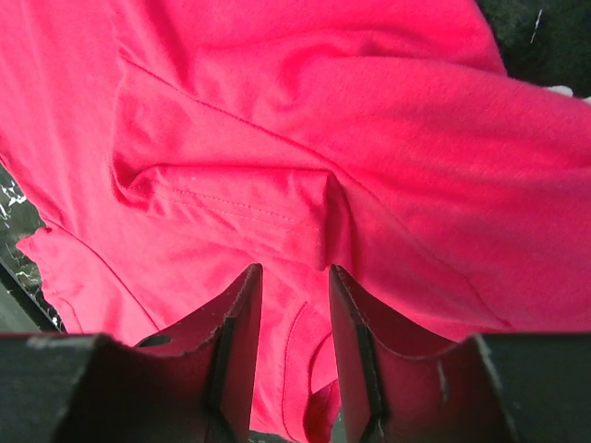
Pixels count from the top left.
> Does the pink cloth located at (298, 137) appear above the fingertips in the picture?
Yes.
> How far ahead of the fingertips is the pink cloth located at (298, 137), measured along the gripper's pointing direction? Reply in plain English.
The along-axis distance from the fingertips to the pink cloth located at (298, 137) works out to 3.7 centimeters.
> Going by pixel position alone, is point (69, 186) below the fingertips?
No.
